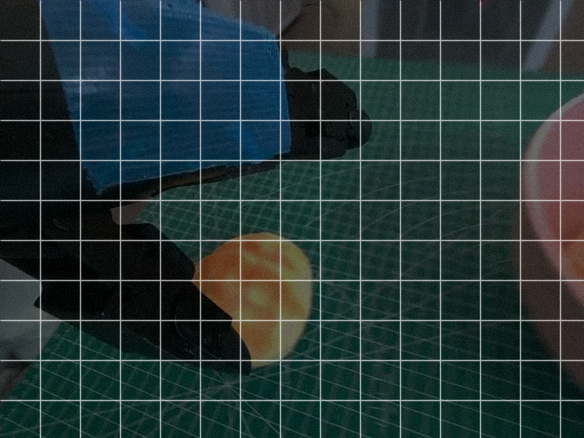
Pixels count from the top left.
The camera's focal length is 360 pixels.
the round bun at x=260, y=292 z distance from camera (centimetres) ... 18.1
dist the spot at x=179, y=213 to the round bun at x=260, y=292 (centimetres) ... 12.9
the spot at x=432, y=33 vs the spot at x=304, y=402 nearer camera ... spot at x=304, y=402
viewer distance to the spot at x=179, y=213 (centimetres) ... 28.0
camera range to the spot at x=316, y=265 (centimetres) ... 24.0
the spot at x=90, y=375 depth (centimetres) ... 21.3
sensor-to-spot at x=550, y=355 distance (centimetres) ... 19.0
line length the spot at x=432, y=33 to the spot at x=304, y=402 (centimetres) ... 135.5
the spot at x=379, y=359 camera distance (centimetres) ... 20.0
